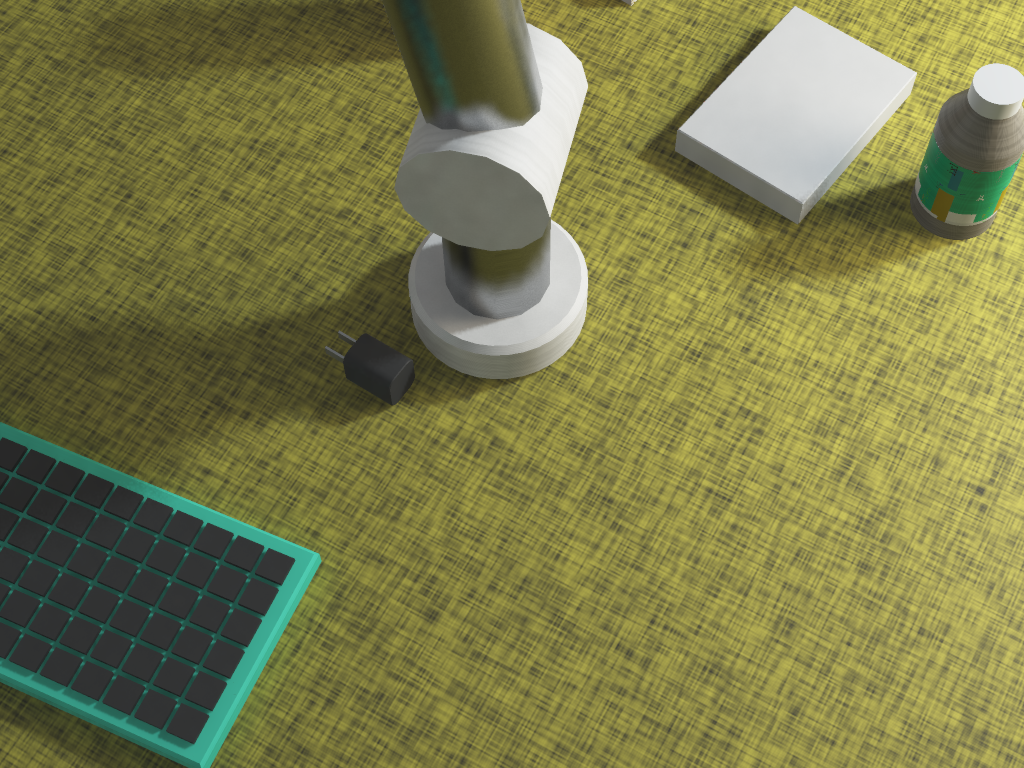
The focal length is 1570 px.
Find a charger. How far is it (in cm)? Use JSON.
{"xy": [376, 367], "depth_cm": 89.4}
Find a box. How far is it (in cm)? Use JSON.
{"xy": [795, 113], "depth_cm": 99.0}
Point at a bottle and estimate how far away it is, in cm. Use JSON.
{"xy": [971, 155], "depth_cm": 89.9}
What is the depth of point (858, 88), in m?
1.000
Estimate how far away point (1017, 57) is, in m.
1.040
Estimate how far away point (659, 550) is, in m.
0.866
